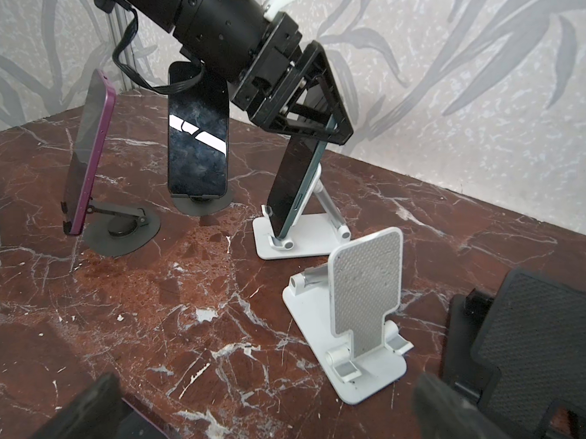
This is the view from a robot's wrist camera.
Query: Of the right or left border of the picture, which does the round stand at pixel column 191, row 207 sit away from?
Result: Right.
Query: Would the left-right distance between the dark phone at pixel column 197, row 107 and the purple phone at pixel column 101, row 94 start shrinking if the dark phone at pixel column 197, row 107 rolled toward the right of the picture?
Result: No.
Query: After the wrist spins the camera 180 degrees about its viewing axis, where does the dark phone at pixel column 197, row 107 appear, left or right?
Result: Right.
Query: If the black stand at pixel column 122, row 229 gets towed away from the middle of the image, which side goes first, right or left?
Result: Left.
